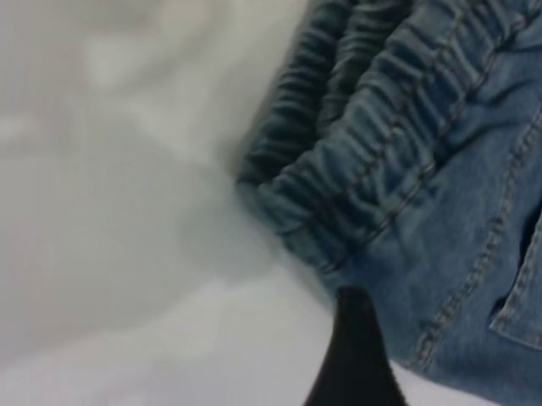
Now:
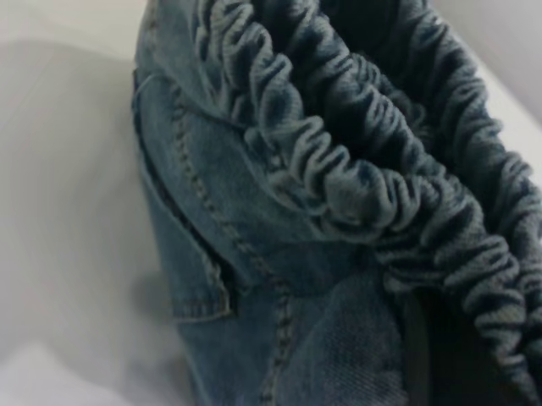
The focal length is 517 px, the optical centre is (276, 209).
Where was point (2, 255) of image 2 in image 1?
[228, 237]
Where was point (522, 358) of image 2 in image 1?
on the gripper
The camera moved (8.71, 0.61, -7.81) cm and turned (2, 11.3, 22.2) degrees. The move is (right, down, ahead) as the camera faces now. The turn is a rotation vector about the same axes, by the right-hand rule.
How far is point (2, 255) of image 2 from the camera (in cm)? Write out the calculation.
Same point in image 1: (228, 237)
Lens distortion: small
Without the rotation = (228, 237) rotated by (-2, -11.3, -22.2) degrees = (143, 293)
Parallax in x = 143 - 2 = 141 px
Pixels from centre = 143 - 276 = -133 px
Depth = (focal length * move right - pixels from centre * move ahead) / parallax = (517 * 8.71 - (-133) * (-7.81)) / 141 = (4503.07 - 1038.73) / 141 = 3464.34 / 141 = 24.6 cm
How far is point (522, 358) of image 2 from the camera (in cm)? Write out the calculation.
Same point in image 1: it moves with the camera, so can't triangulate
Depth ~ 10.3 cm
